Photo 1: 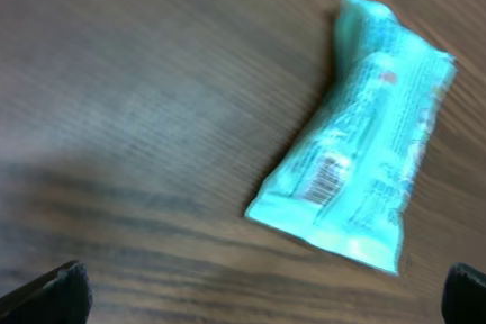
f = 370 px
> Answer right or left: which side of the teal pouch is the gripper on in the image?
Left.
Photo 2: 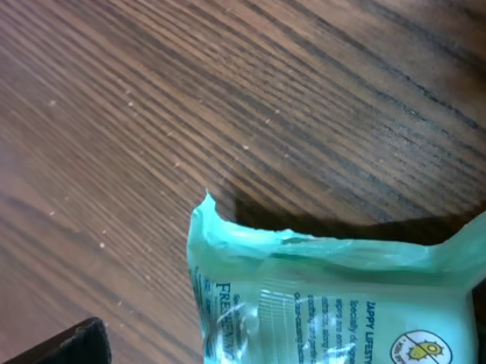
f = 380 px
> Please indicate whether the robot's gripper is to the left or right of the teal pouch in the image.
Left.
